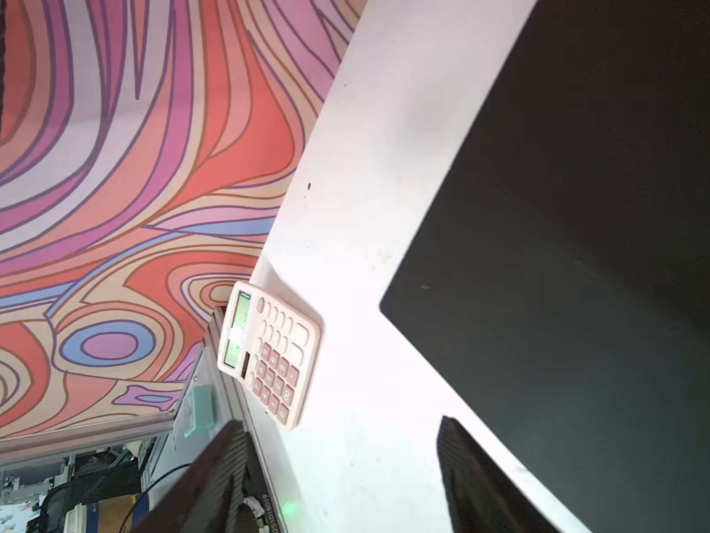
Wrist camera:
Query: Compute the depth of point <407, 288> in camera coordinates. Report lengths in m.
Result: 0.239 metres
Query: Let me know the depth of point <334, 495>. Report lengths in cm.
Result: 27.4 centimetres
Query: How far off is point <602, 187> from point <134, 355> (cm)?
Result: 61.5 centimetres
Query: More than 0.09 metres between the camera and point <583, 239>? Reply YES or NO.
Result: YES
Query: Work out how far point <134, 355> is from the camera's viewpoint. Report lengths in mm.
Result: 477 millimetres
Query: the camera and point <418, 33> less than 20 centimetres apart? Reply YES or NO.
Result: NO
